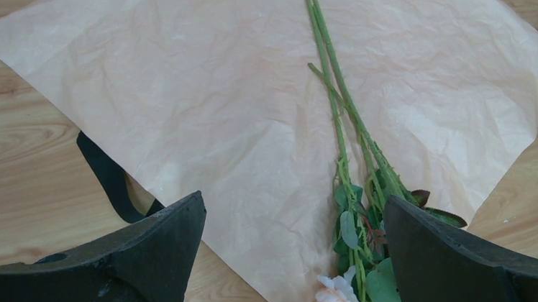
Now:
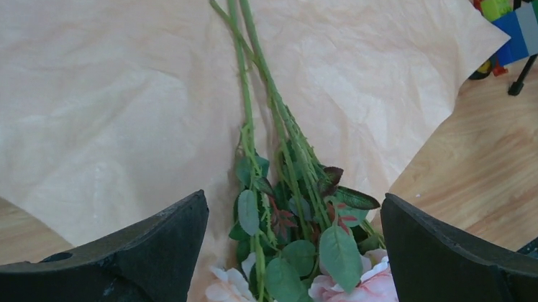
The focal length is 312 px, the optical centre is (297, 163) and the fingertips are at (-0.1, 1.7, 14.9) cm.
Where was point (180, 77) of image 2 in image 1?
[289, 124]
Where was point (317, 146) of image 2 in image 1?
[402, 174]
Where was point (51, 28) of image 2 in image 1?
[205, 96]
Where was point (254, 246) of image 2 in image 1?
[353, 260]
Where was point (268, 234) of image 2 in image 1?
[365, 250]
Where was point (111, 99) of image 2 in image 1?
[242, 143]
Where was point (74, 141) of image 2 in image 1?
[218, 174]
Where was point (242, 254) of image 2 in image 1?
[343, 268]
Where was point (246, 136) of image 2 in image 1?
[342, 168]
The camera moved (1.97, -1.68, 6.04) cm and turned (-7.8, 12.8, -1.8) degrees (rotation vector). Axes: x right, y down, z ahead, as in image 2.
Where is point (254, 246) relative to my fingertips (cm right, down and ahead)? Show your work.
Match in image 1: (353, 260)
Lens distortion: small
With the camera's turn undone = (353, 260) rotated by (7.8, -12.8, 1.8) degrees = (280, 214)
Parallax in y = 214 - 246 = -32 px
Pixels from centre = 214 - 163 = 51 px
Depth = (focal length · move down - pixels from centre · move ahead) / parallax = (312 · (-1.68) - 51 · 6.04) / (-32) = (-524.16 - 308.04) / (-32) = -832.2 / (-32) = 26.0 cm
Right of the camera = (x - centre x) · depth / focal length = (254 - 297) · 26.0 / 312 = -3.6 cm
Down from the camera = (y - centre y) · depth / focal length = (246 - 163) · 26.0 / 312 = 6.9 cm
Offset = (right, down, depth) - fingertips = (-3.6, 6.9, 26.0) - (-0.1, 1.7, 14.9) = (-3.5, 5.2, 11.1) cm
Would the fingertips close on that exact spot? no
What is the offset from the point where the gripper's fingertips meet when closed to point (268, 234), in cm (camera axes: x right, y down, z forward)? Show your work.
Match in image 1: (365, 250)
Lens distortion: small
With the camera's turn undone = (365, 250) rotated by (7.8, -12.8, 1.8) degrees = (291, 205)
Parallax in y = 205 - 234 = -29 px
Pixels from centre = 205 - 163 = 42 px
Depth = (focal length · move down - pixels from centre · move ahead) / parallax = (312 · (-1.68) - 42 · 6.04) / (-29) = (-524.16 - 253.68) / (-29) = -777.84 / (-29) = 26.8 cm
Right of the camera = (x - centre x) · depth / focal length = (268 - 297) · 26.8 / 312 = -2.5 cm
Down from the camera = (y - centre y) · depth / focal length = (234 - 163) · 26.8 / 312 = 6.1 cm
Offset = (right, down, depth) - fingertips = (-2.5, 6.1, 26.8) - (-0.1, 1.7, 14.9) = (-2.4, 4.4, 11.9) cm
Would the fingertips close on that exact spot? no
